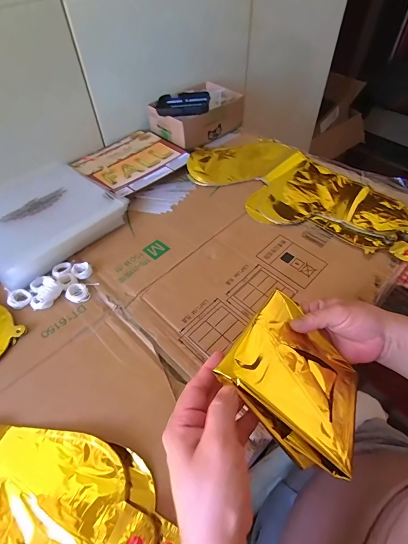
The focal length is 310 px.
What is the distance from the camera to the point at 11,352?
39.6cm

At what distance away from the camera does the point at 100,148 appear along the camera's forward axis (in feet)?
2.239

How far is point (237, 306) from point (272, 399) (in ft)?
0.593

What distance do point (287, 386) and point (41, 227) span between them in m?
0.456

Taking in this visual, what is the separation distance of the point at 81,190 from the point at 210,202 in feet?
0.784

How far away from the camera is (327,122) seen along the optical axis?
1729mm

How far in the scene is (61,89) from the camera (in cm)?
57.0

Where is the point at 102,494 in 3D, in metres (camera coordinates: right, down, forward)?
(-0.096, 0.211, 0.293)

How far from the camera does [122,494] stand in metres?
0.292

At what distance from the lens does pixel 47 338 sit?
408 millimetres

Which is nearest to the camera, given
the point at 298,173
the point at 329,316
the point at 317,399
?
the point at 317,399

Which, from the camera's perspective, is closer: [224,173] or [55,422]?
[55,422]

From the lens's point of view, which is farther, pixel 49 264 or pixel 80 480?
pixel 49 264

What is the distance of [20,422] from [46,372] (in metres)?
0.059

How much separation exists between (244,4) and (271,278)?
703 millimetres

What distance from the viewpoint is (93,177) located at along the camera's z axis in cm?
60.5

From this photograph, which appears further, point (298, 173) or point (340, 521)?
point (298, 173)

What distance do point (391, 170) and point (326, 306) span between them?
2.510 metres

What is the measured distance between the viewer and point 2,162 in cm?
64.0

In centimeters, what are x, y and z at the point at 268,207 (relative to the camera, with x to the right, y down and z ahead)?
(11.4, -11.4, 55.2)

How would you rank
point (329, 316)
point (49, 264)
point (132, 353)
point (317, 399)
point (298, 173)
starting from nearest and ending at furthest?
point (317, 399) < point (329, 316) < point (132, 353) < point (49, 264) < point (298, 173)

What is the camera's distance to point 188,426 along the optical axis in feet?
0.774

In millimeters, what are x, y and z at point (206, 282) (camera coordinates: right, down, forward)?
(3, 16, 456)
